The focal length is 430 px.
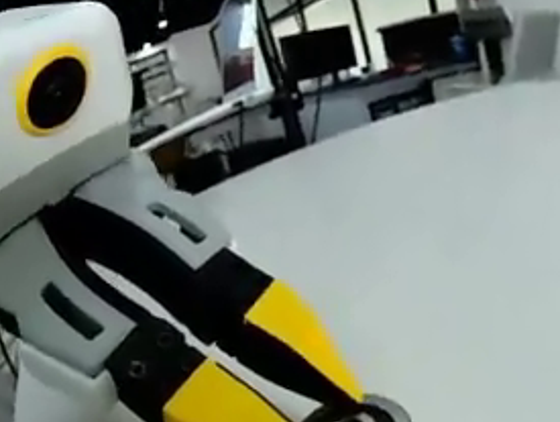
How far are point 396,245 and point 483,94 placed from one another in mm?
746

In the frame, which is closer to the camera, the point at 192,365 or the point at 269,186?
the point at 192,365

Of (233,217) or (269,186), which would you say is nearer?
(233,217)

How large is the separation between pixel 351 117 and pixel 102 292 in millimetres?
2076

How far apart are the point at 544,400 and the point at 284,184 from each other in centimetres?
43.9

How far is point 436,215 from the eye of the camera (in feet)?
1.017

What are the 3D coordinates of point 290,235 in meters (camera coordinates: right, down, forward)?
(0.008, 0.021, 0.363)

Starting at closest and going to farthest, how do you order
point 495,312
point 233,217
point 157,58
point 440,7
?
point 495,312 → point 233,217 → point 440,7 → point 157,58

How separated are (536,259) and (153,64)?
4.967 metres

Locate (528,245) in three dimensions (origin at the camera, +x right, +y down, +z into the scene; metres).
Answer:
(0.148, 0.017, 0.228)

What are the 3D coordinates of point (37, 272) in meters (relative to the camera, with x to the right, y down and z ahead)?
(-0.078, 0.015, 0.121)

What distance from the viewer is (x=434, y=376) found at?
0.157 m

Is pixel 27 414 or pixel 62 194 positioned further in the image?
pixel 27 414

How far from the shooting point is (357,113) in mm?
2099

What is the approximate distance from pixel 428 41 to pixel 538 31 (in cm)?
142.4

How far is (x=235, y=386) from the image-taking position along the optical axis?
11.3 cm

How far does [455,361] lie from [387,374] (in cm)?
2.9

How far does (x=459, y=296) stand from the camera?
203 mm

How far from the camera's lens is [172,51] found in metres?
4.661

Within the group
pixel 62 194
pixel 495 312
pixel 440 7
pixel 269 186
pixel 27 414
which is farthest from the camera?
pixel 440 7

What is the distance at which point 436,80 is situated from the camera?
2.063 meters

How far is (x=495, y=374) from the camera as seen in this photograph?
5.70 inches

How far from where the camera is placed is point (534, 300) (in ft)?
0.582
